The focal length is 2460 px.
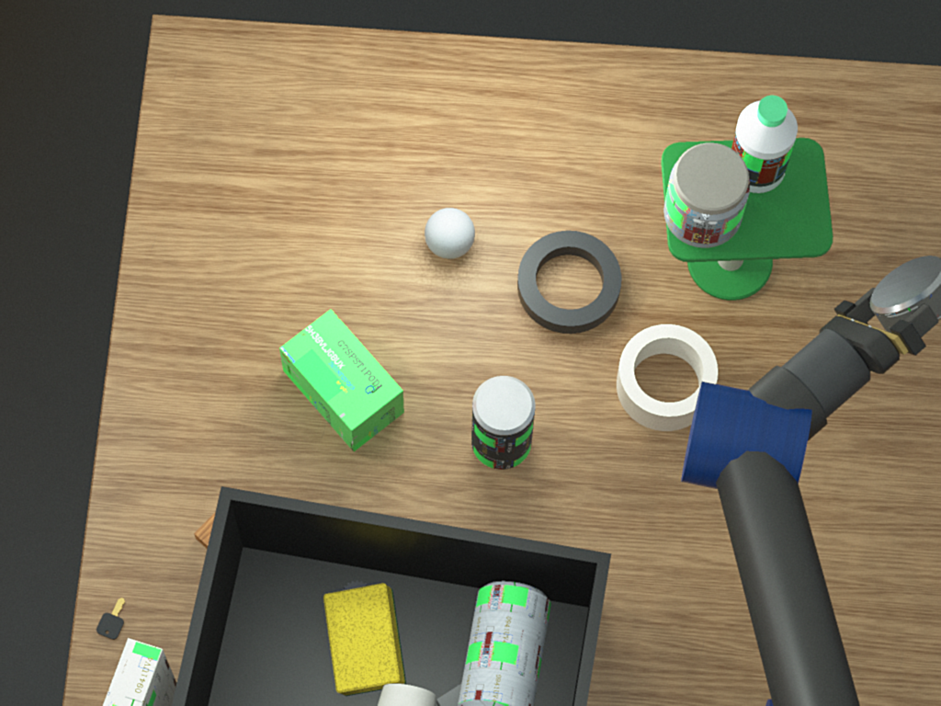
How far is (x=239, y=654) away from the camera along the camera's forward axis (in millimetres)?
2593

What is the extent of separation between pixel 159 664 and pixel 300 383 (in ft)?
1.28

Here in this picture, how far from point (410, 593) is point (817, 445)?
1.559ft

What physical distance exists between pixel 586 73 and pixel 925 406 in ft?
1.81

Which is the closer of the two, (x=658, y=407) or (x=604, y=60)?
(x=658, y=407)

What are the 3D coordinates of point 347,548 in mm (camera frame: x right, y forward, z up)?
(-128, 2569, -204)

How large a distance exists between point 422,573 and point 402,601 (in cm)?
3.9

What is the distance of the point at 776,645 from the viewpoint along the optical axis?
7.190 feet

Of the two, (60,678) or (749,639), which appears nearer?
(749,639)

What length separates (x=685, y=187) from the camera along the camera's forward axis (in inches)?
98.69

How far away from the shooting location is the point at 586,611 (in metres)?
2.61

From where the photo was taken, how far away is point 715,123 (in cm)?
282.9

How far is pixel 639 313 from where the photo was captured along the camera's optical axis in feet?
9.00

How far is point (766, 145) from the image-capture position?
8.253ft

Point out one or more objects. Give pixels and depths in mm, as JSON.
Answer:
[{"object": "sponge", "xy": [364, 639], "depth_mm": 2551}, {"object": "bottle", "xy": [765, 142], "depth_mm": 2513}]

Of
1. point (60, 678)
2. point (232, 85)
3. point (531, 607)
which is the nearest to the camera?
point (531, 607)

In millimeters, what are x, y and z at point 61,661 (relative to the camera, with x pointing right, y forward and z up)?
(-566, 3396, -426)

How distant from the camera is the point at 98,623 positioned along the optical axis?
8.542 ft
